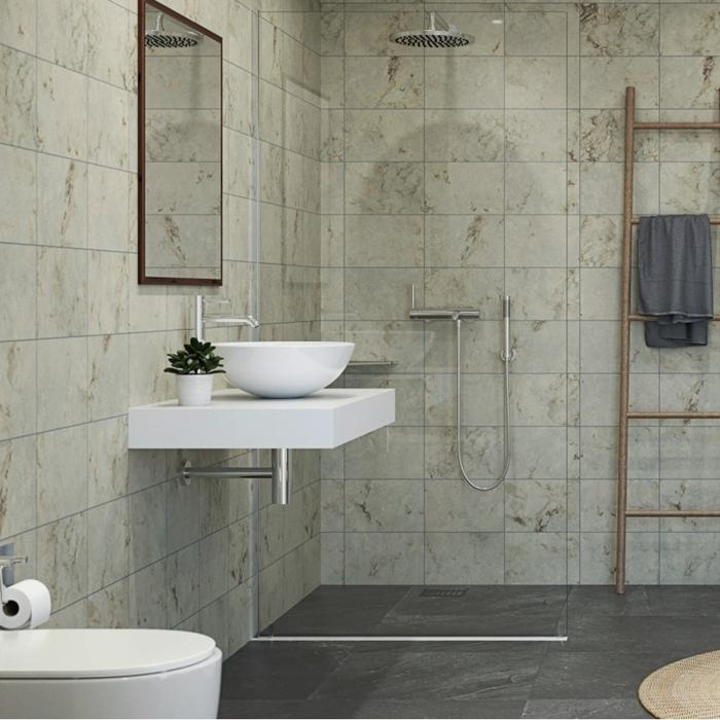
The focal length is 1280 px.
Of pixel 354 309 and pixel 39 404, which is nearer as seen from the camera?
pixel 39 404

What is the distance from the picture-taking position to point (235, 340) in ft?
15.3

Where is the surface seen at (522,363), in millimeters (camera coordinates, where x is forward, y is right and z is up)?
(4664, 588, -13)

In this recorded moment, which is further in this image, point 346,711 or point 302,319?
point 302,319

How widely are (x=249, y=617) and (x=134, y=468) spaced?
1.29 meters

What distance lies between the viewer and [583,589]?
4.79 metres

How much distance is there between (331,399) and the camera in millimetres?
4012

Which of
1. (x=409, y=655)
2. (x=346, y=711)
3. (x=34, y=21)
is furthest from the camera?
(x=409, y=655)

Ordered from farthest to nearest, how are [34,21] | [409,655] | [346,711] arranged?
[409,655]
[346,711]
[34,21]

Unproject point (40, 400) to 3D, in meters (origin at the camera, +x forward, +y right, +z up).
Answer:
(3.10, -0.77, -0.10)

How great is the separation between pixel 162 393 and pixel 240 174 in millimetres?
1094

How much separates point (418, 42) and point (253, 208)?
2.83 feet

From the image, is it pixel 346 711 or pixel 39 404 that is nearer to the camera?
pixel 39 404

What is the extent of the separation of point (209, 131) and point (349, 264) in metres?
0.75

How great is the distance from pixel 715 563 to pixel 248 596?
1.82 m

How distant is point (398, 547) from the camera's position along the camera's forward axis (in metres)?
4.71

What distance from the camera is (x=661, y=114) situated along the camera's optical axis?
15.9 feet

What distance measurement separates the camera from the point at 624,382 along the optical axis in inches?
188

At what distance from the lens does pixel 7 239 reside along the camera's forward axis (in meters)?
2.93

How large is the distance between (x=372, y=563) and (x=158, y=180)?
66.0 inches

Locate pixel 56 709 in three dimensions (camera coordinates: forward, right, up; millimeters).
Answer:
(2416, -572, -657)

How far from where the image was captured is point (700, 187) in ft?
16.0

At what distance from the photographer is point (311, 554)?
473cm
